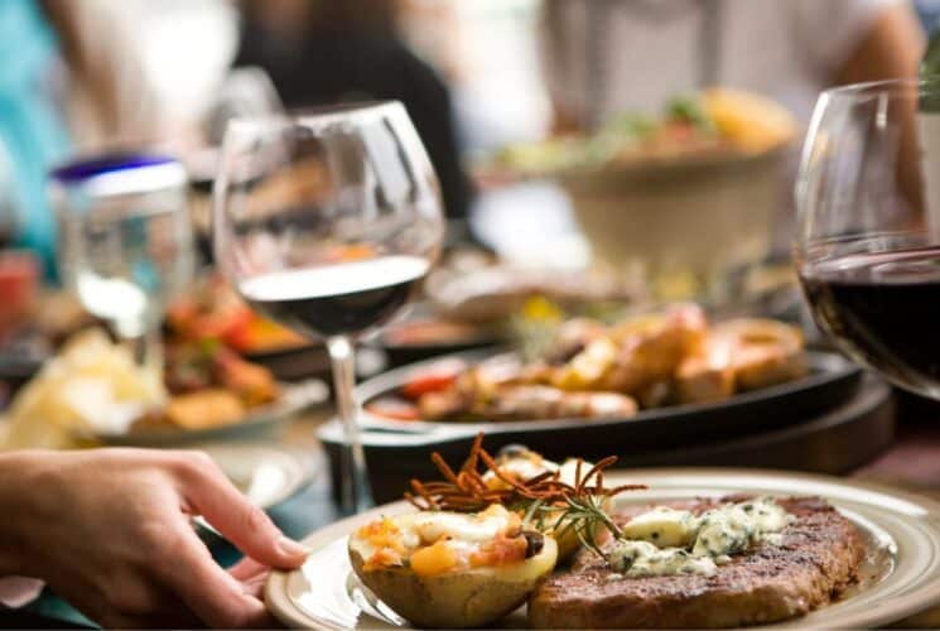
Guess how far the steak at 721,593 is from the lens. 90 cm
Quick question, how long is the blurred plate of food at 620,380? 29 cm
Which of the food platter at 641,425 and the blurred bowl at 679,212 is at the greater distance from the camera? the blurred bowl
